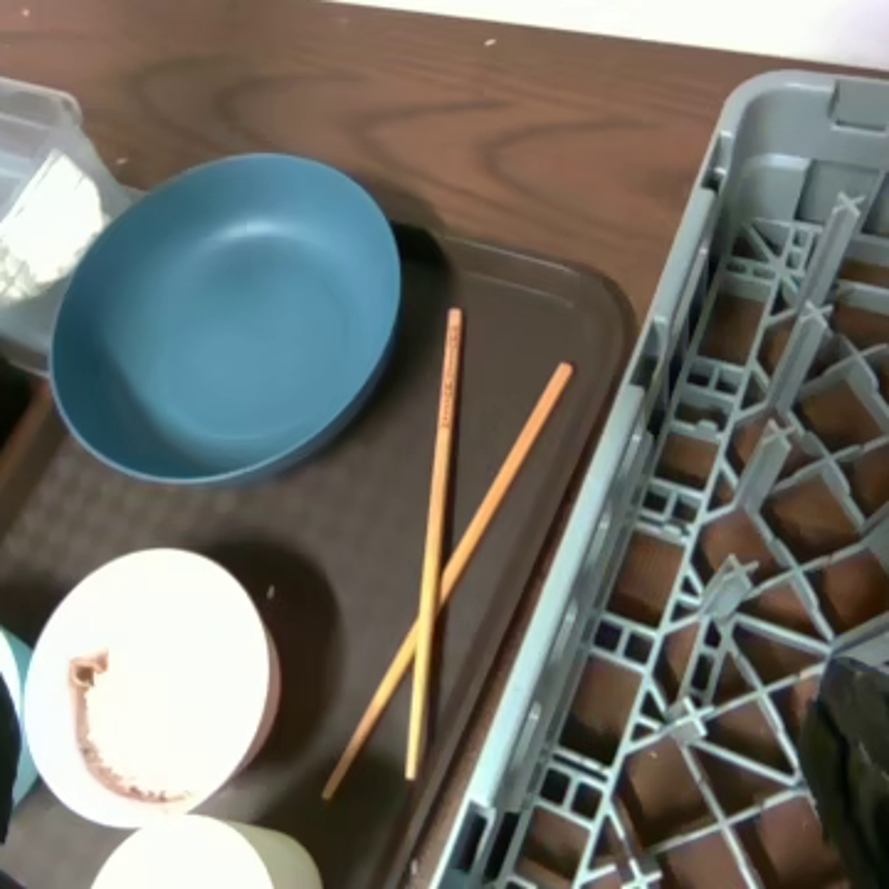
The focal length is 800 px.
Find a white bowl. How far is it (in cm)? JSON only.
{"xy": [161, 606], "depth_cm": 40.0}
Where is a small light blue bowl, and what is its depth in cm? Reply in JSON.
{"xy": [225, 322], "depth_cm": 48.0}
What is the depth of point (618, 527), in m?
0.327
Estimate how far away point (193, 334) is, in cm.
48.1
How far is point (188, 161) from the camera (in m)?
0.545
